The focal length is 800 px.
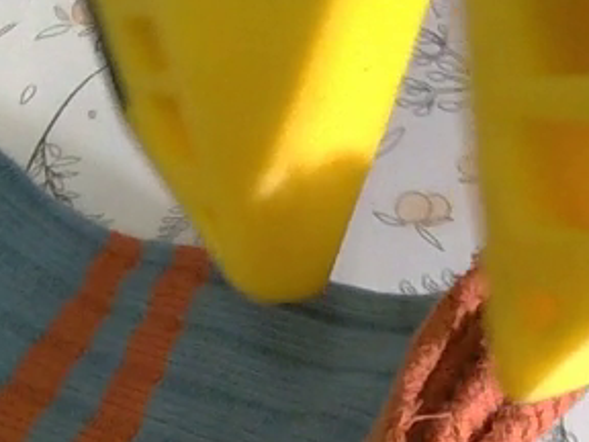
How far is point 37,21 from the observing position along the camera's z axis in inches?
9.61

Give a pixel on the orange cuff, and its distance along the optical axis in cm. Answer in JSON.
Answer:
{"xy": [440, 434], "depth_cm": 8.9}

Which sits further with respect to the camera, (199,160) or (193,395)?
(193,395)

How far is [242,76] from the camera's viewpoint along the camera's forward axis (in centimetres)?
11.4

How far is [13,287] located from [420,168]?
10.1 centimetres

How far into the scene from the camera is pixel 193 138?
0.114m

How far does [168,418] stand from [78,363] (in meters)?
0.024

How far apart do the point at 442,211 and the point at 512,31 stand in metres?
0.137

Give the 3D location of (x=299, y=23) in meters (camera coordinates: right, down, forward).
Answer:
(0.001, -0.028, 0.118)

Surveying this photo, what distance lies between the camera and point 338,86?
124mm

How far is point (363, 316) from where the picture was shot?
0.168m

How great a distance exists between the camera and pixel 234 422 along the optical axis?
160 millimetres

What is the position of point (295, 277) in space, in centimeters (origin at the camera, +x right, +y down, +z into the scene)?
(0.0, 0.9, 12.4)

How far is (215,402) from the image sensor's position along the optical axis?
16.3cm

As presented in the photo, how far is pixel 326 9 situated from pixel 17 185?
0.101m

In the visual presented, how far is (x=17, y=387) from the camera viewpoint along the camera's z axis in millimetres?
169

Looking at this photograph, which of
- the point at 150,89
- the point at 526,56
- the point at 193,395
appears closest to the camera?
the point at 526,56

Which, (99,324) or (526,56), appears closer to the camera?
(526,56)
